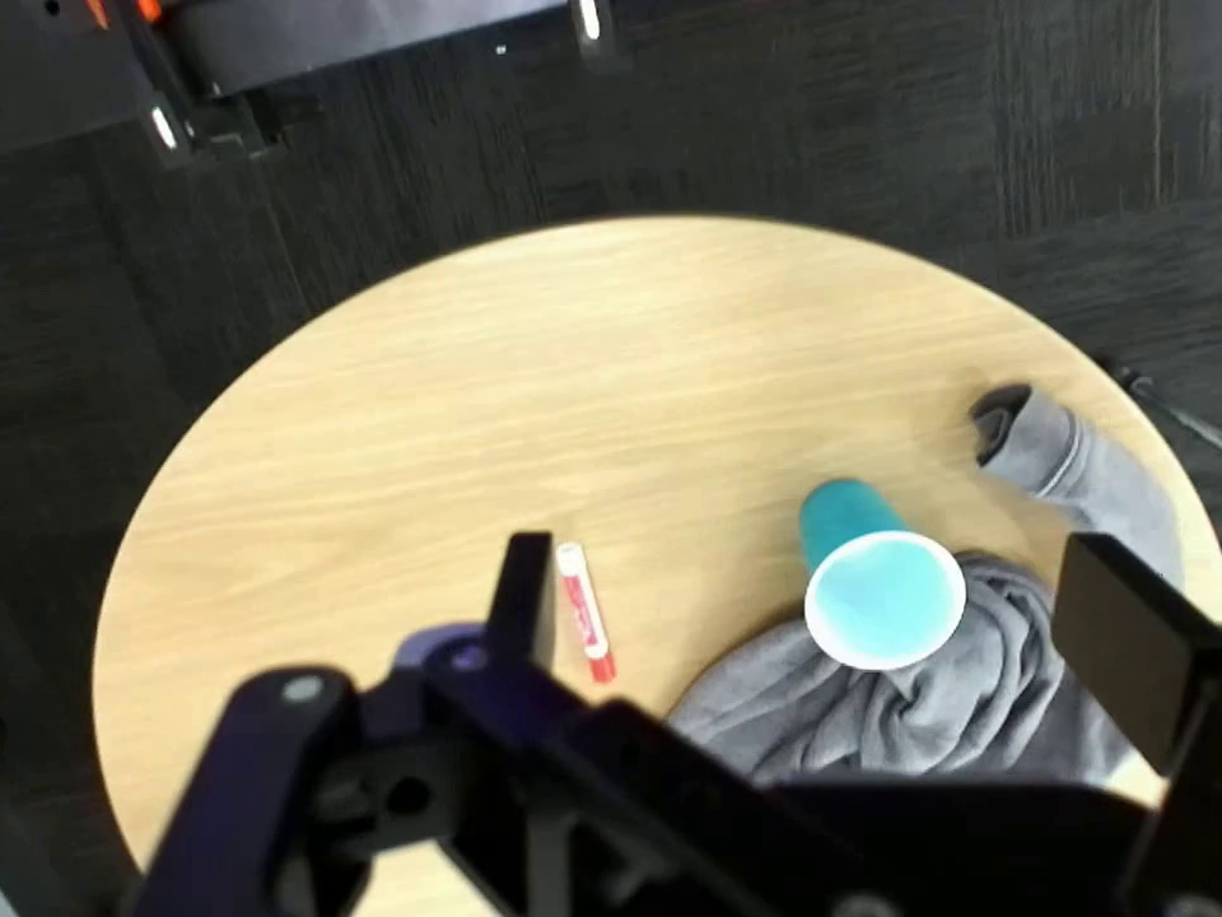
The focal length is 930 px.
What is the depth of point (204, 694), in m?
0.716
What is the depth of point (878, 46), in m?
1.198
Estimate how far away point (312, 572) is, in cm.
67.8
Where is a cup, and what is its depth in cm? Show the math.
Location: (889, 581)
Edge pixels: (799, 527), (939, 646)
Size in the image = √((939 - 799)² + (646 - 527)²) = 184 px
Real size ≈ 11.6 cm
Distance from the camera = focal length × real size / size in the image = 930 × 11.6 / 184 = 58.6 cm
